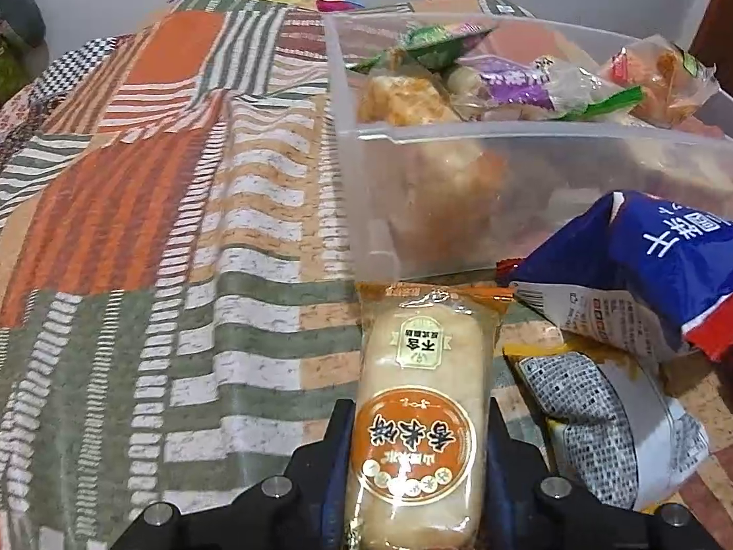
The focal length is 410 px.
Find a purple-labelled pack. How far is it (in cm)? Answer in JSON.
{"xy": [646, 275], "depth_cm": 9.4}
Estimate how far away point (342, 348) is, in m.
0.147
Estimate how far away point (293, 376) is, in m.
0.139
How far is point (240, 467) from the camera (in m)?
0.113
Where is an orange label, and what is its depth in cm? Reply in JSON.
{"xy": [412, 436], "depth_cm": 9.7}
